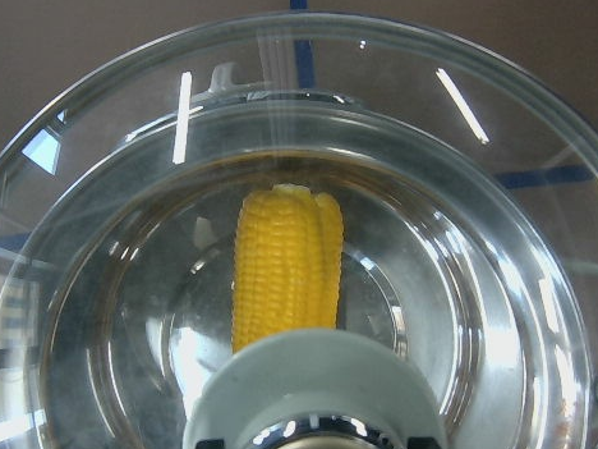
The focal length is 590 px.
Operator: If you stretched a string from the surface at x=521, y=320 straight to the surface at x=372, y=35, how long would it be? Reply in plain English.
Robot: Measured in 3D, the distance from the surface at x=521, y=320 to the surface at x=372, y=35 is 13.2 cm.
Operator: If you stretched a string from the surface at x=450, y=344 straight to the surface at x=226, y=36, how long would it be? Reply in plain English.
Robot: Measured in 3D, the distance from the surface at x=450, y=344 to the surface at x=226, y=36 is 20.2 cm.
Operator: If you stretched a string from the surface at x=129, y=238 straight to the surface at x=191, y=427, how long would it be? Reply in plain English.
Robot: Measured in 3D, the distance from the surface at x=129, y=238 to the surface at x=191, y=427 is 12.3 cm.
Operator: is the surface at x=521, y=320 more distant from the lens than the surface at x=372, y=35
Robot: yes
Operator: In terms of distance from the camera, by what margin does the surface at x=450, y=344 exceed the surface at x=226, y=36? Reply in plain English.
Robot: The camera's distance to the surface at x=450, y=344 is greater than its distance to the surface at x=226, y=36 by 12.6 cm.
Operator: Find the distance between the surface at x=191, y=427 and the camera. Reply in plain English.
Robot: The surface at x=191, y=427 lies at roughly 14.8 cm from the camera.
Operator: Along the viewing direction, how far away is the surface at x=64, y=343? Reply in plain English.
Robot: The estimated depth of the surface at x=64, y=343 from the camera is 24.5 cm.
